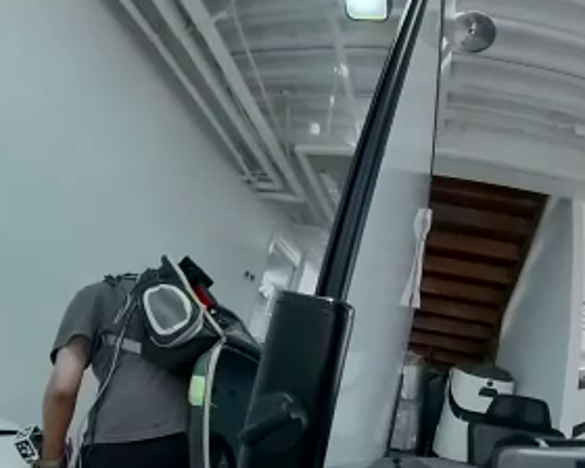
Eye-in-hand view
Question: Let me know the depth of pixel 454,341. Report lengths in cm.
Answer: From the viewpoint of this photo, pixel 454,341 is 287.6 cm away.

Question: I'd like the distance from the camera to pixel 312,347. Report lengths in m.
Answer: Pixel 312,347 appears at a camera distance of 0.128 m.

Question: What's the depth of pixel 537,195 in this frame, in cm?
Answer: Pixel 537,195 sits 198.8 cm from the camera.

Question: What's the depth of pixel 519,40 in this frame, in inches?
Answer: Looking through the camera, pixel 519,40 is about 51.7 in away.

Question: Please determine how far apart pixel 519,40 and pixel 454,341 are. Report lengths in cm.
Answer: Straight-line distance, pixel 519,40 to pixel 454,341: 277.5 cm.

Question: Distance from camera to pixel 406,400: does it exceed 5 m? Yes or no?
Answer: no

